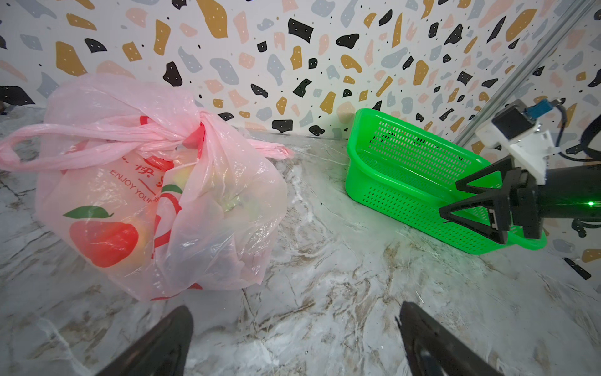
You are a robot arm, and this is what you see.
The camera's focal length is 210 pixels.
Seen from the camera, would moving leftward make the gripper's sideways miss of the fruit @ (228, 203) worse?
No.
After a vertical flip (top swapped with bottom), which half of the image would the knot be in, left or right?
Left.
